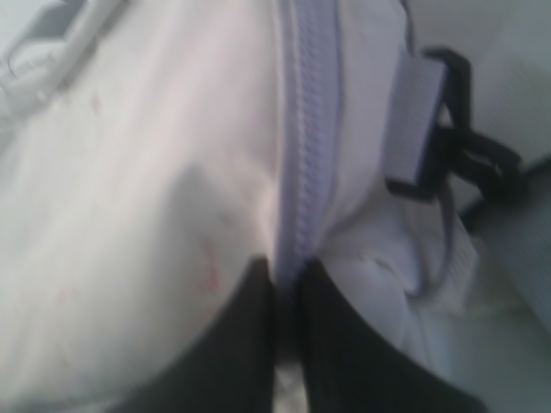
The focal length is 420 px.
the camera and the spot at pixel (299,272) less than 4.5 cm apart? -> no
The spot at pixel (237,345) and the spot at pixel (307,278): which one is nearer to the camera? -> the spot at pixel (237,345)
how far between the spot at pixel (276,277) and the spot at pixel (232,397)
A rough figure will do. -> 4 cm
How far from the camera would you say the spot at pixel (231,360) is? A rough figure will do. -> 7 cm
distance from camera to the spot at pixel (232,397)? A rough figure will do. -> 6 cm
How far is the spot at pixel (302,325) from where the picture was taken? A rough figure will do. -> 8 cm
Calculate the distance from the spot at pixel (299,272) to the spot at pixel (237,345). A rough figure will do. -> 3 cm
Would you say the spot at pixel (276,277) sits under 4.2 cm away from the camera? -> no
